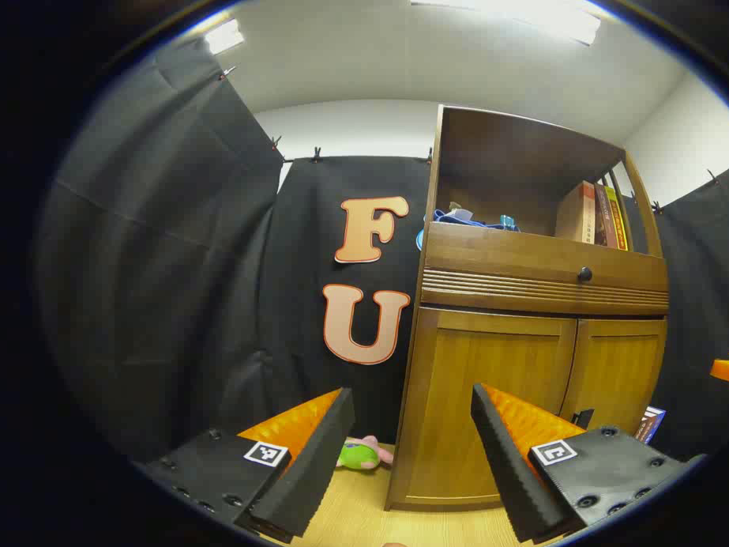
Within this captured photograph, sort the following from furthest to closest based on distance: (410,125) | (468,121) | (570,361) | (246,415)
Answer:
(410,125) > (246,415) > (468,121) > (570,361)

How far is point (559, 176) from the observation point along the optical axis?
0.619 meters

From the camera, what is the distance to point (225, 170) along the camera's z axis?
29.16 inches

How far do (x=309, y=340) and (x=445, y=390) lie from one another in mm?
676

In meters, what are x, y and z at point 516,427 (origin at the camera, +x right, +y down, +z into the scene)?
(0.063, 0.079, 0.077)

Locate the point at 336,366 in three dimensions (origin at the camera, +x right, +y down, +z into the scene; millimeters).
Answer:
(-116, 384, 872)

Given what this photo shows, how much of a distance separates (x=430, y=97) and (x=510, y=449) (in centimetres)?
224.4

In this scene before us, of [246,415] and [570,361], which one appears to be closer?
[570,361]

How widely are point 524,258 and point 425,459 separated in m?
0.428

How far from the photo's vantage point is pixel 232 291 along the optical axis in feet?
2.671

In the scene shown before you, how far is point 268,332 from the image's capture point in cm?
89.8

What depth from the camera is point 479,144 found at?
63.4 centimetres

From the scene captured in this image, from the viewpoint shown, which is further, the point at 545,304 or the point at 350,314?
the point at 350,314

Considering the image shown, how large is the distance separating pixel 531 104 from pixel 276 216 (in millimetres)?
2003

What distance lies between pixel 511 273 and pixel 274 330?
0.840m

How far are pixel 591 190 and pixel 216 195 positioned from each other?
1162 millimetres

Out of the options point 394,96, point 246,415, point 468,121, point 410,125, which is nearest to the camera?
point 468,121

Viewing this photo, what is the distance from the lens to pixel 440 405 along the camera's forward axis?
13.03 inches

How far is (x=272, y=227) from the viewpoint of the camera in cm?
102.6

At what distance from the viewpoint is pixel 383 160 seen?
3.535 feet

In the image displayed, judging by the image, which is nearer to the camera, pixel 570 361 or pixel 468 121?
pixel 570 361

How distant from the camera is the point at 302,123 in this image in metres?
1.607

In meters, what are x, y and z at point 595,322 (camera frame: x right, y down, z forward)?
(0.387, 0.098, 0.288)
